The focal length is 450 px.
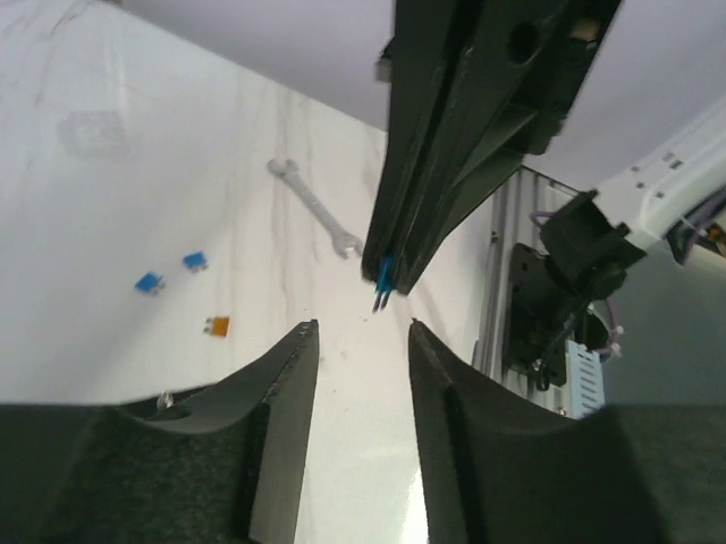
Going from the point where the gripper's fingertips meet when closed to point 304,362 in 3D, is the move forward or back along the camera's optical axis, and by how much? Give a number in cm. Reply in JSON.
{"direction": "back", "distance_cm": 4.5}

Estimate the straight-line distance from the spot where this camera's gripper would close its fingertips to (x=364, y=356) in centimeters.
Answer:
26.9

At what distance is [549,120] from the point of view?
0.16 metres

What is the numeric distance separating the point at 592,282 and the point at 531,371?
107 millimetres

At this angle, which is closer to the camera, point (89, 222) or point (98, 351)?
point (98, 351)

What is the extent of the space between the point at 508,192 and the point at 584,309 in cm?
25.8

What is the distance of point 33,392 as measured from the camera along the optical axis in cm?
30.9

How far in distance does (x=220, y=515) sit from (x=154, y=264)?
396 mm

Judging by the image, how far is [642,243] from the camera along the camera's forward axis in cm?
39.8

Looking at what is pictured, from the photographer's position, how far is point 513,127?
15.2 centimetres

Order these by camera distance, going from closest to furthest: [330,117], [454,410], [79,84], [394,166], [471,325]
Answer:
1. [454,410]
2. [394,166]
3. [471,325]
4. [79,84]
5. [330,117]

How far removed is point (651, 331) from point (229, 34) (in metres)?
0.73

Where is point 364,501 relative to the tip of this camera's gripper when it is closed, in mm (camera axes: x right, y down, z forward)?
(8, 153, 181)

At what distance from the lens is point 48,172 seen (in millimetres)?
431

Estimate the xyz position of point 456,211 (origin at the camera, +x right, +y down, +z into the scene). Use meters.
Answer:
(0.034, -0.023, 0.163)

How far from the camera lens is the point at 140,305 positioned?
37.5 centimetres

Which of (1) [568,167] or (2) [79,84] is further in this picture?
(1) [568,167]

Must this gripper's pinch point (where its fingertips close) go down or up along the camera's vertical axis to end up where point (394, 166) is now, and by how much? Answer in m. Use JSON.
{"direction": "up", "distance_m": 0.051}

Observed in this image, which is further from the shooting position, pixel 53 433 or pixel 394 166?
pixel 394 166

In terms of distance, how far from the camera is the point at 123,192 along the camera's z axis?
44.6 centimetres

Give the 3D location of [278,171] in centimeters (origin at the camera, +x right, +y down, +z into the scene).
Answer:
(-10.2, -12.3, 53.6)

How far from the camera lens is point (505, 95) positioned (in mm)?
122

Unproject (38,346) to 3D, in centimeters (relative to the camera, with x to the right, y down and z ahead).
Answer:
(-24.3, 5.4, 32.9)

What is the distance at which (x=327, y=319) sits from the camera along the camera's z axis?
42.6 centimetres

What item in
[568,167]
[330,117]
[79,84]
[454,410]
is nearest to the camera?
[454,410]

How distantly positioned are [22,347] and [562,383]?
0.48 meters

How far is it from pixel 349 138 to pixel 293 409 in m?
0.60
